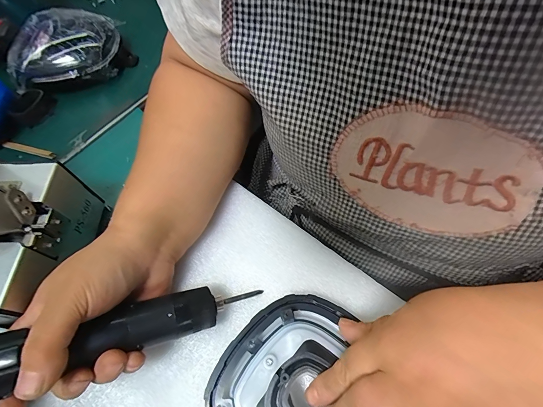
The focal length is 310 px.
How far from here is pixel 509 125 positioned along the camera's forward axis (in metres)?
0.159

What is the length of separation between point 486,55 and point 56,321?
0.898 feet

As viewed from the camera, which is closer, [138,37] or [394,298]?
[394,298]

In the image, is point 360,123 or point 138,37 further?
point 138,37

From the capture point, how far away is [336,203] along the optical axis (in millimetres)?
268

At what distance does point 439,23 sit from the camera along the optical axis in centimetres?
15.9

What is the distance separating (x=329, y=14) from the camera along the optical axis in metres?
0.196

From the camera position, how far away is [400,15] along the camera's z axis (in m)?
0.173

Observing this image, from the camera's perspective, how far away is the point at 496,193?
0.186m

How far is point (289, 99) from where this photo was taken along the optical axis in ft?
0.750

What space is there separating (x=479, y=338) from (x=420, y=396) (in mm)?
40

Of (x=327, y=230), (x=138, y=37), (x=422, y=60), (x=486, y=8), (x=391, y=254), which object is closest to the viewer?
(x=486, y=8)

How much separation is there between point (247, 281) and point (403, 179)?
156 mm

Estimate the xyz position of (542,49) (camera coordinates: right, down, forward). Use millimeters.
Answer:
(120, -68, 137)

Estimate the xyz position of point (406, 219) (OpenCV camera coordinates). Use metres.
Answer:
(0.102, 0.012, 0.230)

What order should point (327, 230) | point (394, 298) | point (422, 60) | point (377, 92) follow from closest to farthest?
point (422, 60)
point (377, 92)
point (394, 298)
point (327, 230)

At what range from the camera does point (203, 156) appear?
0.913 feet

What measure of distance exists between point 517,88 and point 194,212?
233 mm

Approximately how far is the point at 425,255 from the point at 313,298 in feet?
0.333

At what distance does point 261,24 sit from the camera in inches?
8.71

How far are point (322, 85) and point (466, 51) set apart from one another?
8.9cm

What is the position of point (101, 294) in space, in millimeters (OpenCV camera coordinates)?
(-113, 60, 204)

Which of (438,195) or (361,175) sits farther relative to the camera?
(361,175)
